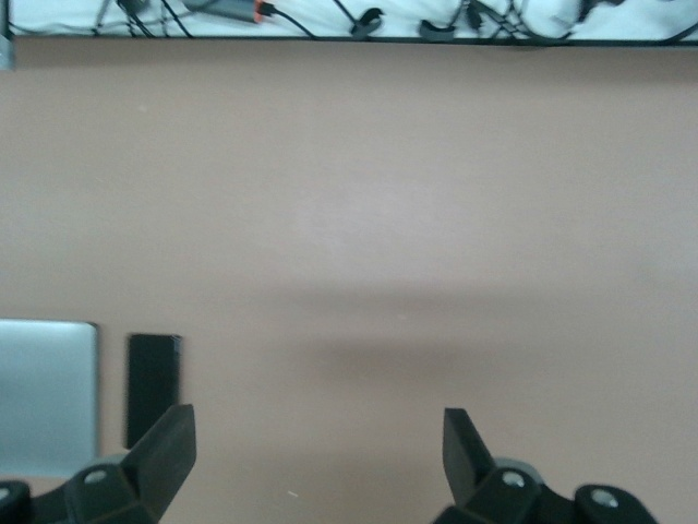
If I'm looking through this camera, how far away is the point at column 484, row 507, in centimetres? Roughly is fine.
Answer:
9 cm
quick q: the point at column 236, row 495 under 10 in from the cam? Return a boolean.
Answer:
false
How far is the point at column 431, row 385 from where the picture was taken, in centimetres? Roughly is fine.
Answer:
54 cm
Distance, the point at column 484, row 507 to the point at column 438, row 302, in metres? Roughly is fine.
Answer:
0.45 m
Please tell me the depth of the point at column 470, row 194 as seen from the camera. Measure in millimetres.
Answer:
531 mm
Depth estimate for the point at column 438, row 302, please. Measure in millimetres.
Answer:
538 mm
